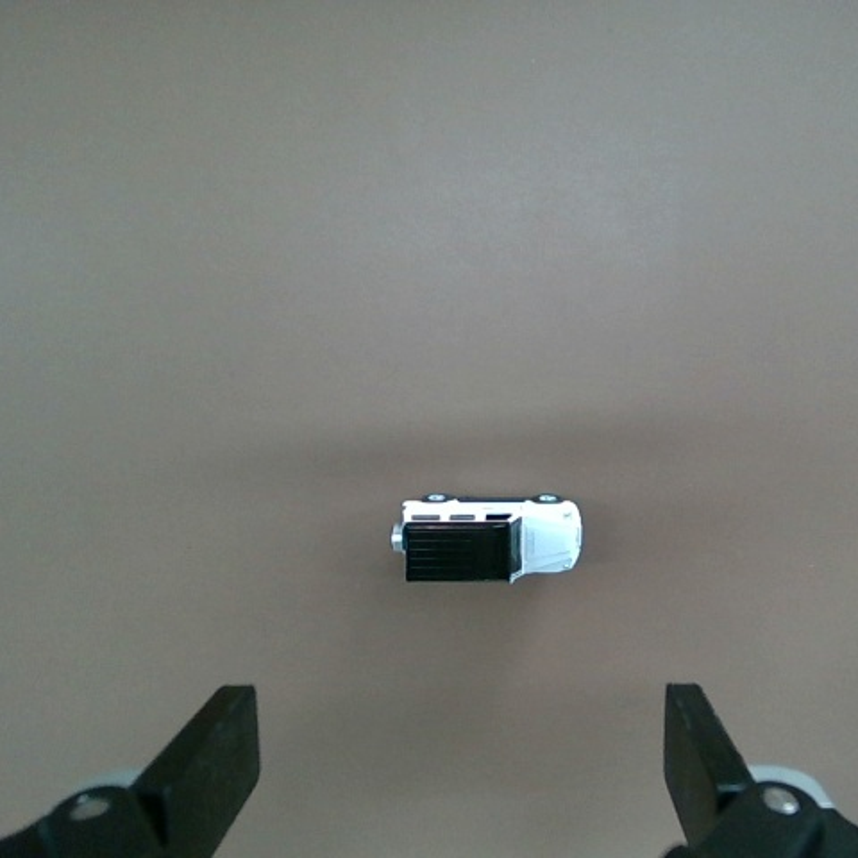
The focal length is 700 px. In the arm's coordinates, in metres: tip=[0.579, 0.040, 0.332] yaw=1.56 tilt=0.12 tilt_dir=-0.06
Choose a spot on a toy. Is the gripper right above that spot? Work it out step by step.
Toy: at (490, 540)
Going straight down, the gripper lands at: (494, 426)
Offset right in the picture: about -0.003 m
Offset up in the picture: about -0.066 m
Picture right, in the arm's axes = (cos(yaw), sin(yaw)) = (cos(1.56), sin(1.56)) = (0.011, 1.000)
Picture up, in the arm's axes = (-sin(yaw), cos(yaw)) = (-1.000, 0.011)
Move = offset right * picture right + offset up * picture up = -0.003 * (0.011, 1.000) + (-0.066) * (-1.000, 0.011) = (0.066, -0.004) m
New position = tip + move = (0.579, 0.040) + (0.066, -0.004) = (0.645, 0.036) m
Distance to move = sqrt(0.066^2 + (-0.004)^2) = 0.066 m
Lined up (within 0.02 m)? 0.066 >= 0.02, so no
